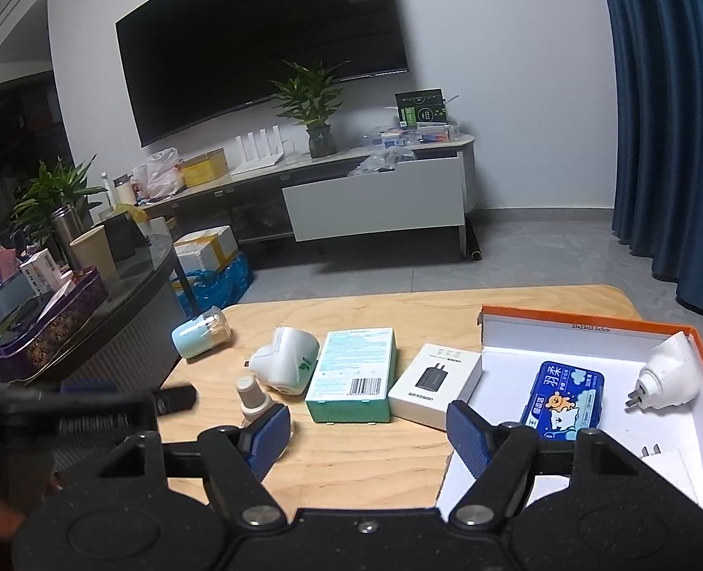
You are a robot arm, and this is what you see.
range to pixel [511, 198]:
1533 millimetres
pixel [161, 142] distance to camera:
1673 millimetres
measured distance pixel [451, 105] to pixel [374, 446]:
1483 millimetres
est. distance pixel [128, 239] to pixel [161, 142]:
1237 millimetres
